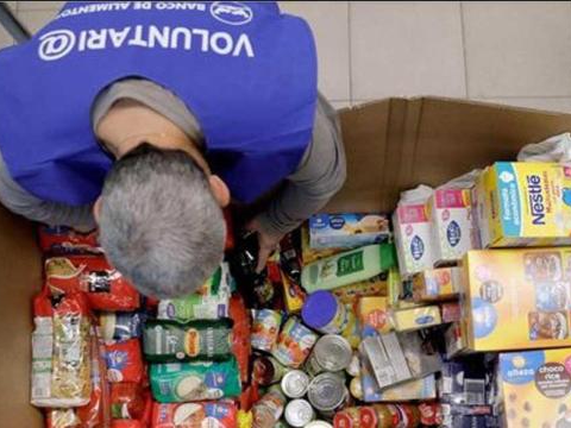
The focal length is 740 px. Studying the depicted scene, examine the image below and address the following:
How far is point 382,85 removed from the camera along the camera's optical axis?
2121 mm

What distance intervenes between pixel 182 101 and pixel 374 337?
88cm

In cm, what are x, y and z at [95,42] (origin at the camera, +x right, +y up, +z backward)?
(-26, 24, -104)

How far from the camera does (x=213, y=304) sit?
161cm

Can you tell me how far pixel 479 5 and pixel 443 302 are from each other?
1044mm

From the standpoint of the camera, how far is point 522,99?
2094mm

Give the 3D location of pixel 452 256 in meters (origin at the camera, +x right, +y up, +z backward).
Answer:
(0.35, -0.09, -1.57)

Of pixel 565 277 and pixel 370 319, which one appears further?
pixel 370 319

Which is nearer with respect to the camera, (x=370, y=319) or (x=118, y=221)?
(x=118, y=221)

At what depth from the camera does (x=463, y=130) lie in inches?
59.4

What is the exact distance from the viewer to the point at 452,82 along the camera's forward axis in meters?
2.12

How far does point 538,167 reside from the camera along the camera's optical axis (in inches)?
56.2

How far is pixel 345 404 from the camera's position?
5.55ft

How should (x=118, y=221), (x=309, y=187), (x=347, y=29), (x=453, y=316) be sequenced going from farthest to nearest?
(x=347, y=29), (x=453, y=316), (x=309, y=187), (x=118, y=221)

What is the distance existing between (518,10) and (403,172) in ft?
2.76

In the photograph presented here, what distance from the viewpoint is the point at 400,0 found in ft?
7.22

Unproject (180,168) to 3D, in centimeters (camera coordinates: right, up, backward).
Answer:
(-13, 6, -91)

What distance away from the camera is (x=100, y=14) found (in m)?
1.09

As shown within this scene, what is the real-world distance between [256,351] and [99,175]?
73 cm

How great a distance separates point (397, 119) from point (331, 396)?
639 mm

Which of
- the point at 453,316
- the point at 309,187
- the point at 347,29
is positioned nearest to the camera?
the point at 309,187

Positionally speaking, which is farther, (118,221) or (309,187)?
(309,187)

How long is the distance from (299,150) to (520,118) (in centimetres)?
58
